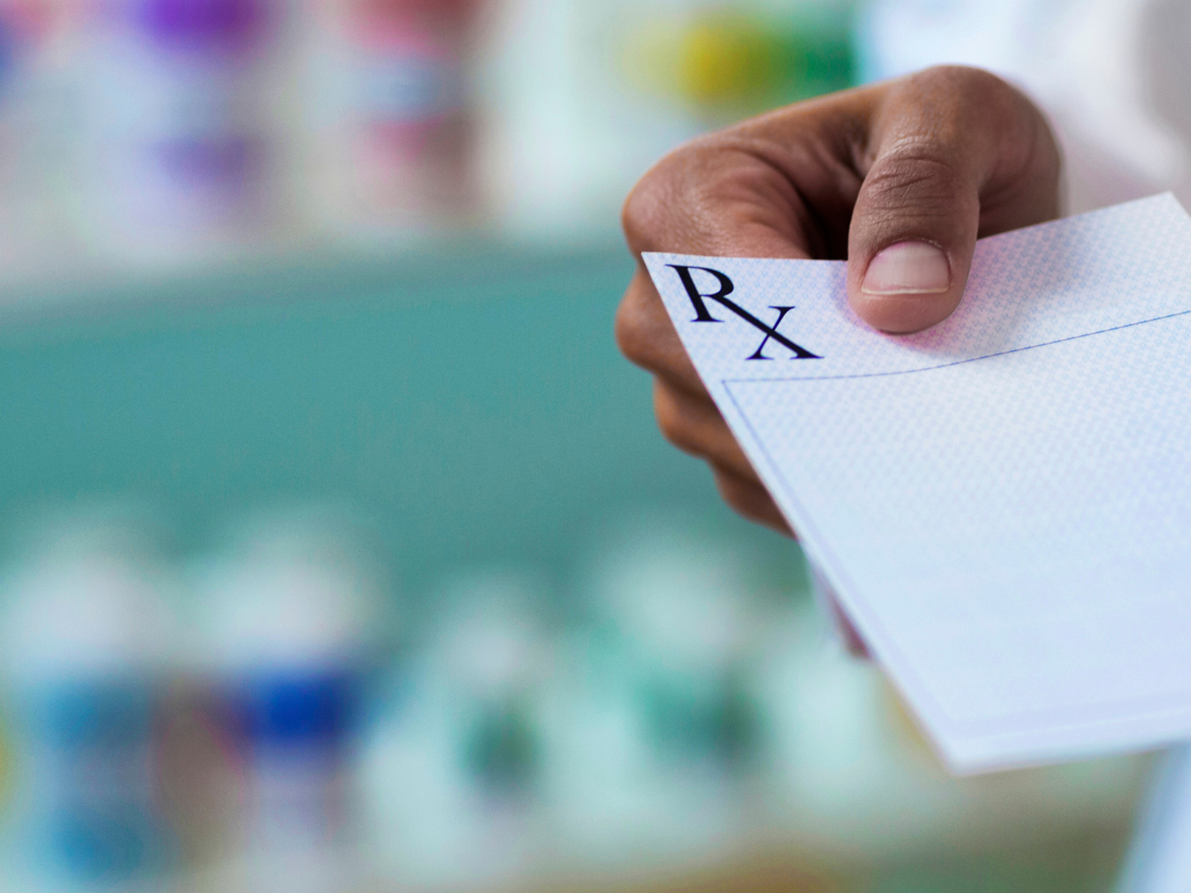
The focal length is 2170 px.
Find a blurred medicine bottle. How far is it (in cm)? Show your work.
Location: (85, 701)
Edge pixels: (85, 513), (89, 887)
Apparent span = √((89 - 85)² + (887 - 513)²) = 374 px
True span ≈ 11.4 cm
Depth = focal length × true span / apparent span = 2170 × 11.4 / 374 = 66.1 cm
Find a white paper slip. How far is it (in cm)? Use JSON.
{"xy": [1085, 495], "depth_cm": 34.4}
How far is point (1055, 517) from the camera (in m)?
0.34
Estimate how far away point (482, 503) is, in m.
0.85
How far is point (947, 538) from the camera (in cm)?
33.6
